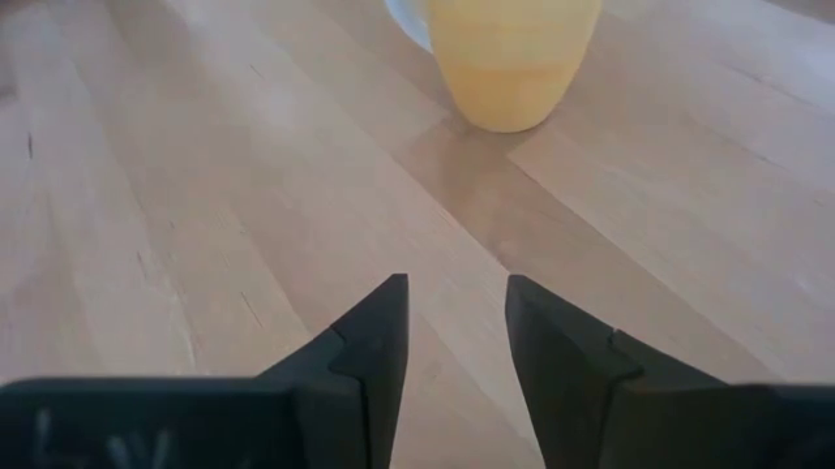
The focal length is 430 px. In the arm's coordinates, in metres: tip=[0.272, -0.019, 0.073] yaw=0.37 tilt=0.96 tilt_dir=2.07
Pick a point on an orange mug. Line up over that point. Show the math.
Orange mug: pixel (512, 59)
Where the gripper would land: (479, 388)
Offset right in the image ~ 0.029 m
Offset up in the image ~ 0.127 m
Image right, in the arm's axes = (cos(yaw), sin(yaw)) = (cos(0.37), sin(0.37)) = (0.932, 0.362)
Image up, in the arm's axes = (-sin(yaw), cos(yaw)) = (-0.362, 0.932)
Move = offset right * image right + offset up * image up = 0.029 * (0.932, 0.362) + 0.127 * (-0.362, 0.932) = (-0.019, 0.129) m
Goal = tip + move = (0.272, -0.019) + (-0.019, 0.129) = (0.253, 0.110) m
Distance to move = sqrt((-0.019)**2 + 0.129**2) = 0.130 m
Lined up to begin with (within 0.02 m)? 0.130 >= 0.02, so no
